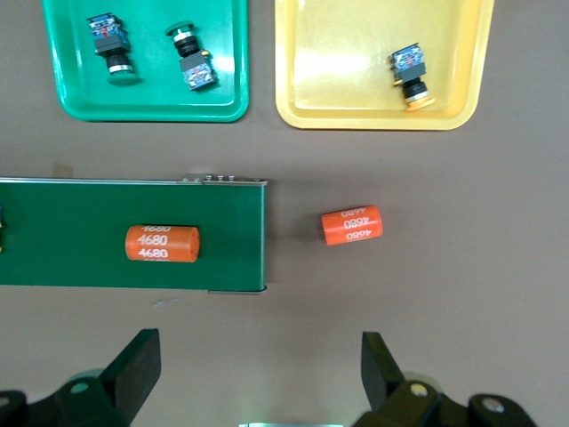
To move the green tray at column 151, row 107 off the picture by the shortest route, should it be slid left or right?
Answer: left
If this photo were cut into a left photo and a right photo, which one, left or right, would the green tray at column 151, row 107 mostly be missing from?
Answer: right
